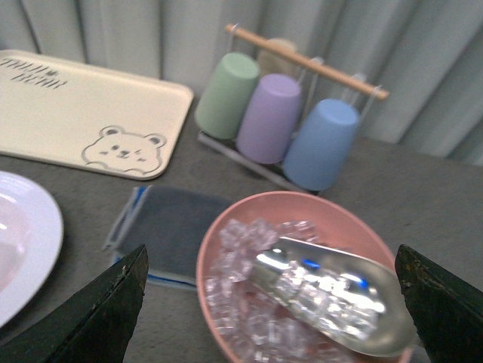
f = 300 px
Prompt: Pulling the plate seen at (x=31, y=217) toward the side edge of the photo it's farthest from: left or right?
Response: right

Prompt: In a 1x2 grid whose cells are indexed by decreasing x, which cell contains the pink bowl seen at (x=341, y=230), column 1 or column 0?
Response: column 0

